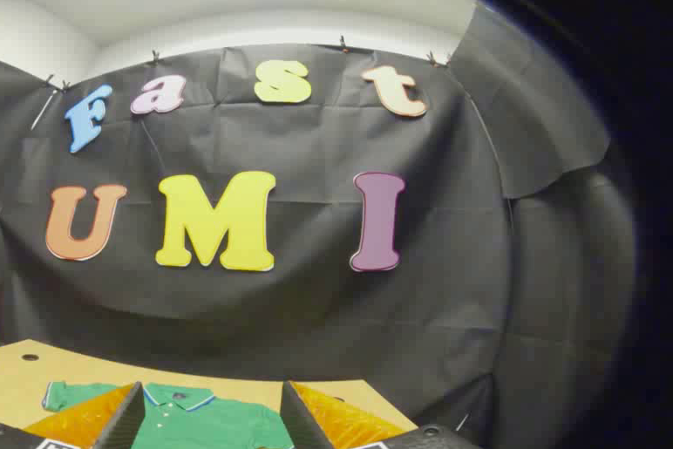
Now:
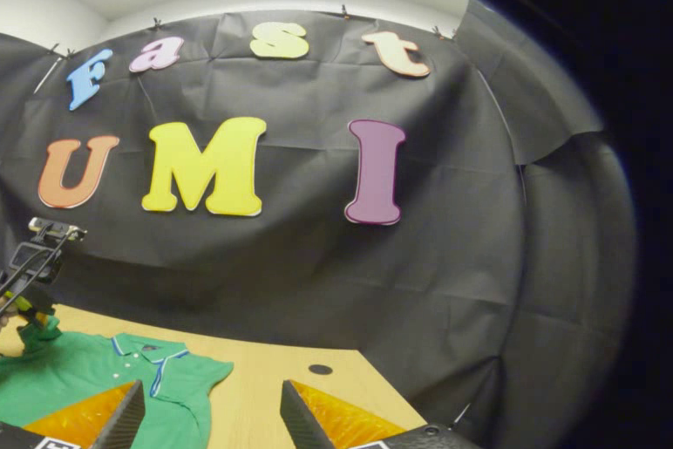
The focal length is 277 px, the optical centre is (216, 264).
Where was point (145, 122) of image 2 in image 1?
[152, 171]
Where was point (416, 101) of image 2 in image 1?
[414, 144]
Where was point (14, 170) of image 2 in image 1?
[18, 216]
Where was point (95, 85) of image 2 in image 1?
[96, 127]
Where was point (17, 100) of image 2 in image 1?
[15, 137]
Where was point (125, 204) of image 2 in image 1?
[137, 257]
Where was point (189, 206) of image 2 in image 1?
[204, 261]
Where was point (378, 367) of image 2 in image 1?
[382, 392]
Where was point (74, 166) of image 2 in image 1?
[82, 215]
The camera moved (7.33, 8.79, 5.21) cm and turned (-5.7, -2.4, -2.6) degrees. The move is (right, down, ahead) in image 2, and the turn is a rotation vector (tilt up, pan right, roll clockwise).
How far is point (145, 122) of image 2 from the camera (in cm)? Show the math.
Match in image 1: (152, 171)
Lens distortion: too large to triangulate
Depth ≈ 79.5 cm
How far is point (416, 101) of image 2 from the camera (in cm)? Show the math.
Match in image 1: (414, 144)
Lens distortion: too large to triangulate
Depth ≈ 49.7 cm
